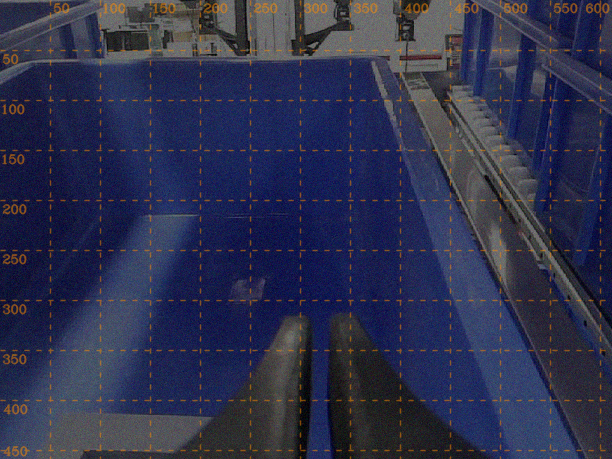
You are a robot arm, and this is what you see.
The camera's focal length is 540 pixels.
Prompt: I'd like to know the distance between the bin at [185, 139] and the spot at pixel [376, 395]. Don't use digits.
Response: five hundred eight millimetres

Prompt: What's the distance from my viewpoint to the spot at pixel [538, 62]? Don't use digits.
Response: six hundred twenty-eight millimetres

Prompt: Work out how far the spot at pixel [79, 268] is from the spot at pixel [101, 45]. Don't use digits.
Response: five hundred sixty-five millimetres

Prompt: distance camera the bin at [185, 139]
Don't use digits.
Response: five hundred fifty-nine millimetres

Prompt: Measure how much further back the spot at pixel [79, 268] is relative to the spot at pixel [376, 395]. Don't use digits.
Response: four hundred thirty-eight millimetres

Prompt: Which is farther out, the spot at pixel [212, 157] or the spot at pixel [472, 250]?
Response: the spot at pixel [212, 157]

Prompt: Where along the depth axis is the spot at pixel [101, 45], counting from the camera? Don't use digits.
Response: nine hundred forty millimetres

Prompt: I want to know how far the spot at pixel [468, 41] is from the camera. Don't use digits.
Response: nine hundred thirty-one millimetres

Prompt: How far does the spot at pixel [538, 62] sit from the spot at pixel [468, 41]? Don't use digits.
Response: three hundred thirty millimetres

